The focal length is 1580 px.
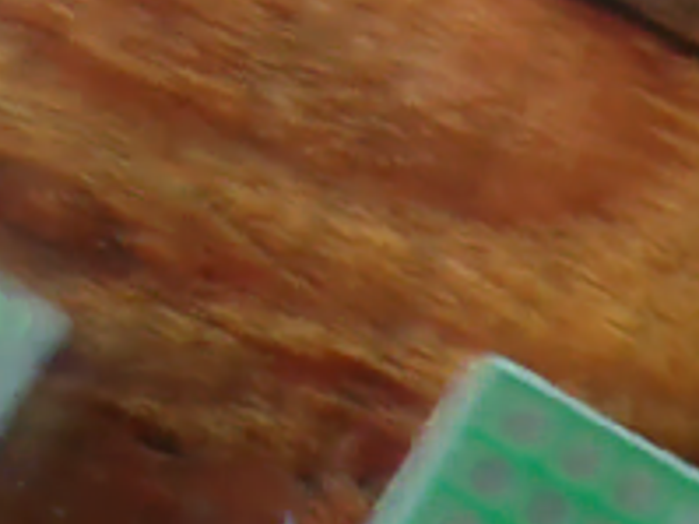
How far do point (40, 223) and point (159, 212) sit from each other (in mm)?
41

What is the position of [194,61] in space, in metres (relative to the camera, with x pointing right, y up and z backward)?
(-0.053, 0.069, -0.554)

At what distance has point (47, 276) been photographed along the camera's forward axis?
551 mm

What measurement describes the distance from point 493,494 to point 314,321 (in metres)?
0.150

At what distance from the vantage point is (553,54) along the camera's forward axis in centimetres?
55.4

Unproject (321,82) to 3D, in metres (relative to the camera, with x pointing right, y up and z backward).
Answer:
(-0.010, 0.062, -0.554)

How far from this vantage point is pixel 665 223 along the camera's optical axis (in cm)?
55.0

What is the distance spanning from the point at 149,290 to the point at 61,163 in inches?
2.09

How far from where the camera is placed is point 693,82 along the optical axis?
21.77 inches

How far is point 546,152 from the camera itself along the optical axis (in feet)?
1.811

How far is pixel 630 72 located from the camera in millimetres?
553

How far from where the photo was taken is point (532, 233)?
1.806 feet

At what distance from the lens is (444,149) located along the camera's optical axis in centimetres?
55.2

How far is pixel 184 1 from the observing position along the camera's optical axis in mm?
555

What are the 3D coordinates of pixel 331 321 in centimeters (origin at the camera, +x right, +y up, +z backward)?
(-0.6, -2.1, -54.9)

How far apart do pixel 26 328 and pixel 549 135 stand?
0.634ft

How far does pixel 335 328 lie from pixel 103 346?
0.081 m

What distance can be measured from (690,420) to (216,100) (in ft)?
0.650
